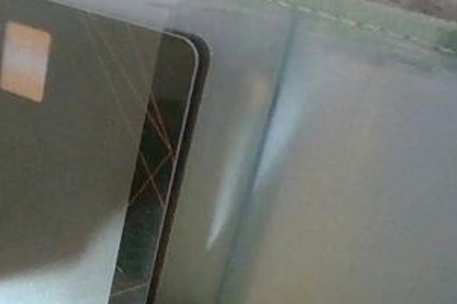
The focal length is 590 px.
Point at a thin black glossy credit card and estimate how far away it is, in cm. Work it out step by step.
Location: (47, 112)
Edge pixels: (26, 272), (58, 3)
Apparent span = √((58 - 26)² + (272 - 3)²) = 271 px
Physical span ≈ 5.0 cm
Depth = focal length × physical span / apparent span = 590 × 5.0 / 271 = 10.9 cm
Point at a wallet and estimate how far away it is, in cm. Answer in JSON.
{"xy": [103, 130], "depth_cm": 9.7}
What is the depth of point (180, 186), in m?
0.094
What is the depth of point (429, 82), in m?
0.076
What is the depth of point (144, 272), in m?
0.100
